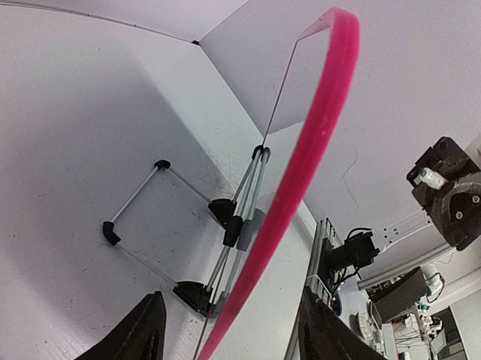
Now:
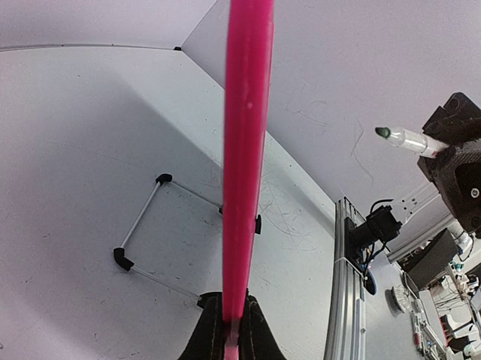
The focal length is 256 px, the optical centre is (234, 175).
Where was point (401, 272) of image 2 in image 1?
[368, 301]
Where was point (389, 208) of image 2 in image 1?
[370, 234]
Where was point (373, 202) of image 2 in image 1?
[352, 229]
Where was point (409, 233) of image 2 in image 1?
[382, 264]
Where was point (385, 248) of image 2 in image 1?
[357, 275]
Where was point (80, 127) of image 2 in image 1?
[91, 98]
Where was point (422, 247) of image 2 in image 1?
[392, 282]
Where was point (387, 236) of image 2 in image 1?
[362, 262]
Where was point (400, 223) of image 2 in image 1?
[378, 251]
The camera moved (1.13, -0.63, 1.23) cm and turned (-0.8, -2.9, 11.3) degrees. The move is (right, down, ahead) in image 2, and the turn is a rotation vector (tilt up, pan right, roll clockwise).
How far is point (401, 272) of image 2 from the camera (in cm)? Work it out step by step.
In image 1: (368, 301)
Lens distortion: too large to triangulate
Estimated depth ≈ 80.7 cm
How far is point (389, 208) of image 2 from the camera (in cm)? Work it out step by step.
In image 1: (370, 234)
Lens distortion: too large to triangulate
Estimated depth ≈ 53.7 cm
